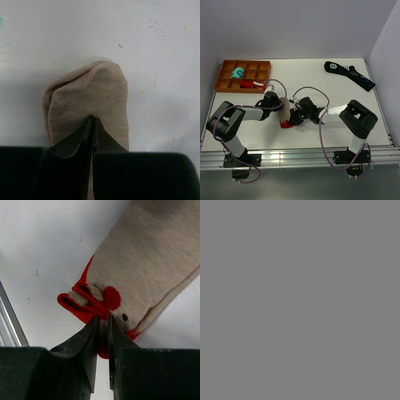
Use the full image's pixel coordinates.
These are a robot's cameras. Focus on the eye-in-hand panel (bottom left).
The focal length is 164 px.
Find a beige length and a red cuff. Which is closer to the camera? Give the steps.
Beige length: at (160, 254), depth: about 12.8 cm
Red cuff: at (85, 304), depth: about 15.0 cm
Comparison: 12.8 < 15.0
Closer: beige length
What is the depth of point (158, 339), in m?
0.139
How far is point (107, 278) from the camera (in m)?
0.148
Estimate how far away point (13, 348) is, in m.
0.034
